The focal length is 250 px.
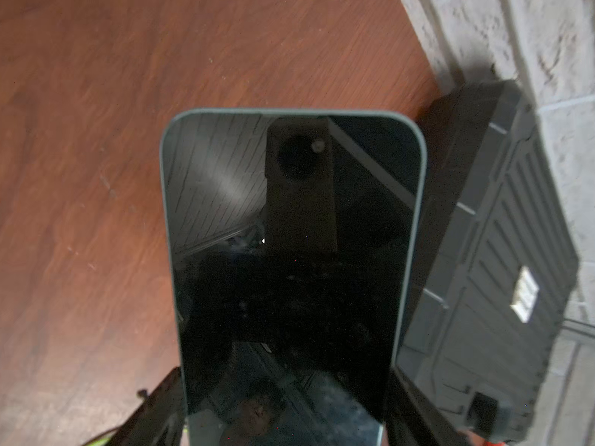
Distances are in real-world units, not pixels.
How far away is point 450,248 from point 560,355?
2.223 feet

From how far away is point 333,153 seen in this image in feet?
0.203

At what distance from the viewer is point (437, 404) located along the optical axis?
0.670ft

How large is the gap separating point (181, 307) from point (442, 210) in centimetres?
19.9

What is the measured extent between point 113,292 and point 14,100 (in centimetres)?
9.8

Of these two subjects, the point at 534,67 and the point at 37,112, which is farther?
the point at 534,67

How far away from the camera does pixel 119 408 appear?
147 millimetres

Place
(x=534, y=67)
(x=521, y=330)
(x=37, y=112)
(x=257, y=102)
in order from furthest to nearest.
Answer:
(x=521, y=330) → (x=534, y=67) → (x=257, y=102) → (x=37, y=112)

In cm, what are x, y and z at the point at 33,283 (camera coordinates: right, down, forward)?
(-13.3, 2.9, 12.1)

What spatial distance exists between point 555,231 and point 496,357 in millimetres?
167

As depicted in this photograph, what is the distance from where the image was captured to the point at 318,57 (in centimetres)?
20.2

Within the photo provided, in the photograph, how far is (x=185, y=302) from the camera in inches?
2.72

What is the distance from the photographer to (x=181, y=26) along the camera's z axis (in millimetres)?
147

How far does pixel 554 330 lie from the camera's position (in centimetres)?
36.2

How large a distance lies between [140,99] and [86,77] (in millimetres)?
24

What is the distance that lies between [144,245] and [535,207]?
1.167 ft

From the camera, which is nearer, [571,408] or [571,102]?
[571,102]

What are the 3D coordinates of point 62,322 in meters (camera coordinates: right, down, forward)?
(-0.126, 0.050, 0.129)

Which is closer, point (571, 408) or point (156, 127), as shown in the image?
point (156, 127)

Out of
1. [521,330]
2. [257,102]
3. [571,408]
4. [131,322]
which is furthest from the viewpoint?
[571,408]

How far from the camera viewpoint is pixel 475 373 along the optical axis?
0.239 metres

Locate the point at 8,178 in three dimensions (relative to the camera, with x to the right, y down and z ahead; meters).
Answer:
(-0.136, -0.020, 0.113)

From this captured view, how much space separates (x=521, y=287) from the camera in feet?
0.895
